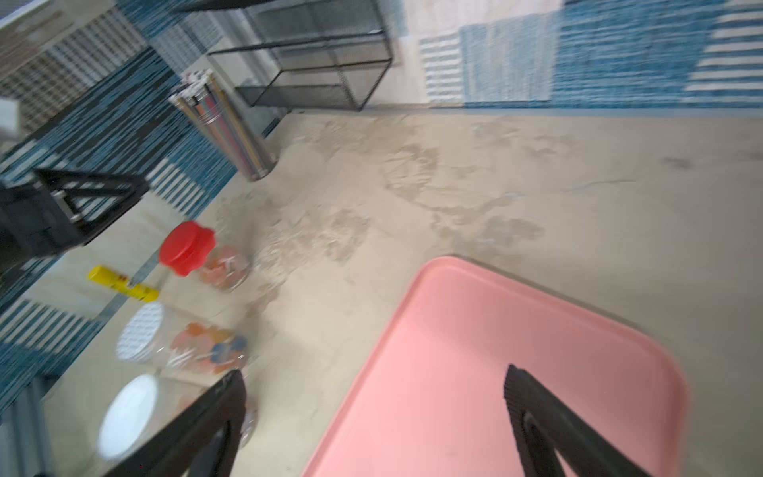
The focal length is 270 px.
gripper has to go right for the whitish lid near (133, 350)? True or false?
false
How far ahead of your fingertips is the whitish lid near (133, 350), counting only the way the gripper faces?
11.9 centimeters
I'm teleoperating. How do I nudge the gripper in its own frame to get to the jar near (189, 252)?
left 25.2 centimeters, down 8.9 centimeters, forward 24.4 centimeters
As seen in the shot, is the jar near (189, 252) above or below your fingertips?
above
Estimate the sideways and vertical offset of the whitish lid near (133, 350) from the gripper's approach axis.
left 23.5 centimeters, down 11.8 centimeters
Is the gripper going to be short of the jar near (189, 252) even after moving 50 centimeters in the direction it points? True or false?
false
